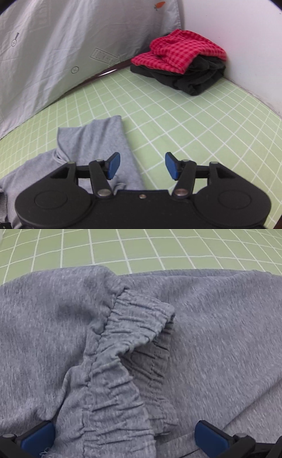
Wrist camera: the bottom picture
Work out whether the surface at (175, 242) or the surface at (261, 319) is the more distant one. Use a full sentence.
Of the surface at (175, 242) and the surface at (261, 319), the more remote from the camera is the surface at (175, 242).

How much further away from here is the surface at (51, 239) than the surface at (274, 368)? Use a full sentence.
The depth of the surface at (51, 239) exceeds that of the surface at (274, 368) by 93 mm.

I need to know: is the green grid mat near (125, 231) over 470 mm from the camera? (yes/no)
No.

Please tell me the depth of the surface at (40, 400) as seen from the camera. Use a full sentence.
Looking through the camera, the surface at (40, 400) is about 127 mm away.

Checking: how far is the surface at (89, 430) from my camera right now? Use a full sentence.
The distance from the camera to the surface at (89, 430) is 108 mm.

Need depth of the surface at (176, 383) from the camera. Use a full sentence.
The z-distance from the camera to the surface at (176, 383) is 160 mm.

